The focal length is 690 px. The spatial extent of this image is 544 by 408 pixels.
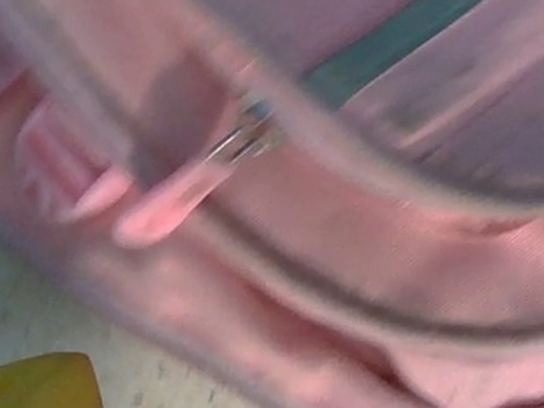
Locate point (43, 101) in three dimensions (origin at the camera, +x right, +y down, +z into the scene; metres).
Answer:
(-0.064, -0.029, 0.202)

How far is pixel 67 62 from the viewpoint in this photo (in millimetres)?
167

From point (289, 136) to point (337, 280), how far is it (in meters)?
0.037

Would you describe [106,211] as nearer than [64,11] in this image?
No

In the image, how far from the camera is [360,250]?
155mm

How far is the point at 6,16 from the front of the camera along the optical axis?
0.568ft

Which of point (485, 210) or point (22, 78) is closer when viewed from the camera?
point (485, 210)

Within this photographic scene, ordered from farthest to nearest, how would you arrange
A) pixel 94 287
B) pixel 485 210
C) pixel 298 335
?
pixel 94 287 > pixel 298 335 > pixel 485 210

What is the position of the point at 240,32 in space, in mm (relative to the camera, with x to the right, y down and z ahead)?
(-6, -34, 135)

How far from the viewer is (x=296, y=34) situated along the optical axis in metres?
0.135

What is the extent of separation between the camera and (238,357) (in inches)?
7.21

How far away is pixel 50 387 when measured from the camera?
0.090m

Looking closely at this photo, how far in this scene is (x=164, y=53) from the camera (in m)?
0.164

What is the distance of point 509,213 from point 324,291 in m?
0.048

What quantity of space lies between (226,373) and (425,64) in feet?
0.330

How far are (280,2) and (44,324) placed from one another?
0.482 ft

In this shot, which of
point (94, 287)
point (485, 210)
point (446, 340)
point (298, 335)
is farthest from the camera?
point (94, 287)

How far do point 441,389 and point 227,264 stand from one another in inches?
2.48

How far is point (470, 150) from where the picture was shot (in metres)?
0.126

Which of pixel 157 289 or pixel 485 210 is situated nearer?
pixel 485 210

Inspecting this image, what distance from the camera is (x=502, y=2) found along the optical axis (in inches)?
5.28

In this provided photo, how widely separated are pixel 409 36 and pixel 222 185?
5.4 cm

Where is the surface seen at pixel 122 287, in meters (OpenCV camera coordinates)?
(-0.039, 0.022, 0.193)
